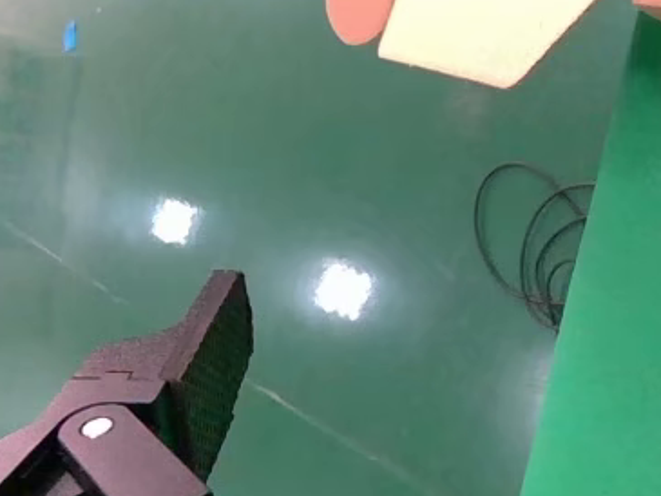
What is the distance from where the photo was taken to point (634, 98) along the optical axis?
0.289 m

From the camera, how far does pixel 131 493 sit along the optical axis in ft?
0.322

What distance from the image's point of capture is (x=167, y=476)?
0.100m

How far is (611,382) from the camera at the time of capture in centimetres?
29.1

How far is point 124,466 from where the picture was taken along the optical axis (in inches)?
4.07

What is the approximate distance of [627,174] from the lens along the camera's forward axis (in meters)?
0.290

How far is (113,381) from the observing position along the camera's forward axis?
0.126 meters

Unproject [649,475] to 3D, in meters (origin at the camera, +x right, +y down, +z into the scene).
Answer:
(0.119, 0.085, 0.278)

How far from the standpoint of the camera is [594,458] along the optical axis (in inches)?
11.63

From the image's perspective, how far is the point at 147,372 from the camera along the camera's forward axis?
0.127 metres

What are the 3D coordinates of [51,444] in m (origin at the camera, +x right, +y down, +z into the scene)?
(-0.037, 0.027, 0.114)
